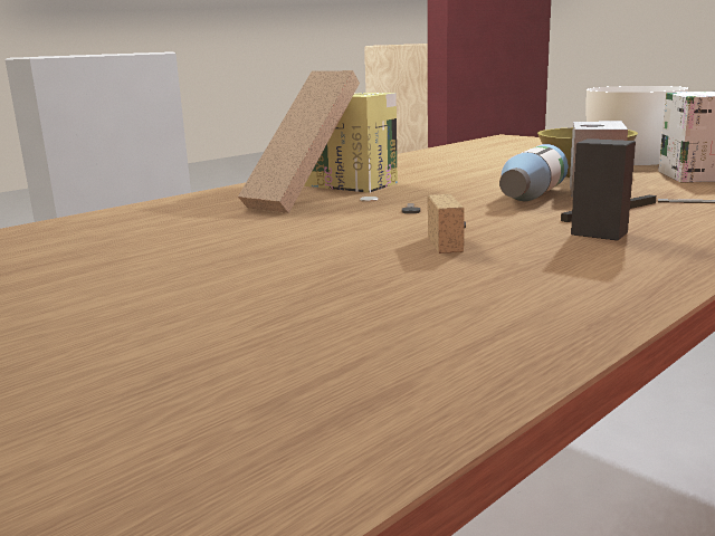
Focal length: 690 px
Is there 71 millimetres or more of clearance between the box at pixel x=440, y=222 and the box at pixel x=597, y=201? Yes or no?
Yes.
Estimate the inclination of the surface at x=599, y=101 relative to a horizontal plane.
88°.
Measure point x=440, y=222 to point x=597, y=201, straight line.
145 millimetres.
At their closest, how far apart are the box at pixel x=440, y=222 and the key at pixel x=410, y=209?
93 millimetres.
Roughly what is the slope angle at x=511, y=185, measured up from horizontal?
90°.
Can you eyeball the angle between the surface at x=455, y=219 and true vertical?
0°.
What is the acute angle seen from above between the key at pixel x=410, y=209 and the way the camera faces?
15°.
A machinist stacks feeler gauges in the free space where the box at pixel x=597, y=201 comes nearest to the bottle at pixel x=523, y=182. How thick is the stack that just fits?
91 millimetres.
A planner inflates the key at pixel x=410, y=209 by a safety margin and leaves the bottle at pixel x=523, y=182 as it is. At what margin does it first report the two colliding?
89 millimetres.
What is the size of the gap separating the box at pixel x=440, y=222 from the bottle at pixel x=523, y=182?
129 millimetres.
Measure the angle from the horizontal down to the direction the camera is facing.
18°.
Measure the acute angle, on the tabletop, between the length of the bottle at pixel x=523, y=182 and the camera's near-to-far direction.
32°.
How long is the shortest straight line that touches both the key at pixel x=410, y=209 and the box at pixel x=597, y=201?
168 millimetres.
